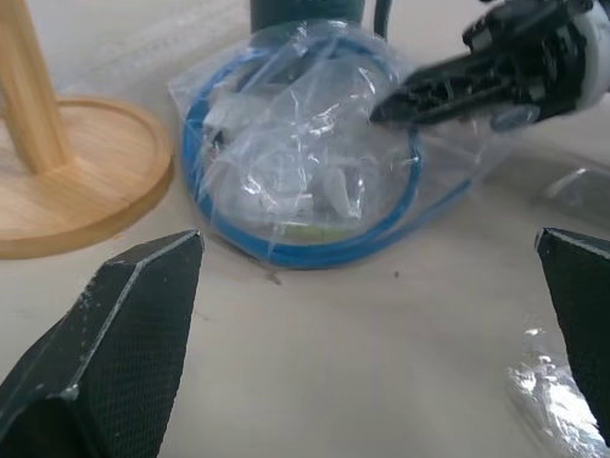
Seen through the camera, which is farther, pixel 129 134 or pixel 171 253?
pixel 129 134

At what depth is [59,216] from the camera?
0.733 feet

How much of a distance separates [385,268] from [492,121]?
3.96 inches

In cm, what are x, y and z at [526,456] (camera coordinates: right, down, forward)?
(7.3, 7.5, 15.5)

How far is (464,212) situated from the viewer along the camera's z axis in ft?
0.785

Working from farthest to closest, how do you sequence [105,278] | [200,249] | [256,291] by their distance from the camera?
[256,291]
[200,249]
[105,278]

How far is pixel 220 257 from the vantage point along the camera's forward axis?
8.57 inches

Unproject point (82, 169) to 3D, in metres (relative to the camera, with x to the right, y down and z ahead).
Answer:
(-0.114, -0.031, 0.250)

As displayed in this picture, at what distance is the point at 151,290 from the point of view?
0.076 m

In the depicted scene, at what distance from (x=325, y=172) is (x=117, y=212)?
99mm

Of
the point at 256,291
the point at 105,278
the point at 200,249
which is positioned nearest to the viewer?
the point at 105,278

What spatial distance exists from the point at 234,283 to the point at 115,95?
19.3cm

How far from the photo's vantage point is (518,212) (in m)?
0.243

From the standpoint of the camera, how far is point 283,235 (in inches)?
8.36

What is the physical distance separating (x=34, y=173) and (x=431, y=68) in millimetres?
205

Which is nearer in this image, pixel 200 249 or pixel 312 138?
pixel 200 249

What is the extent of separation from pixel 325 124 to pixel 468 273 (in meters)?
0.099

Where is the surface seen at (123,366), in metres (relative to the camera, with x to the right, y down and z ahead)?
(-0.025, 0.019, 0.067)

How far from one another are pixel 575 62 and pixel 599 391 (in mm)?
181

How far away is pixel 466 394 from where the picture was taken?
0.171 metres

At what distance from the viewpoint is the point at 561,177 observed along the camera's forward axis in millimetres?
270

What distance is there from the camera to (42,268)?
0.214 metres
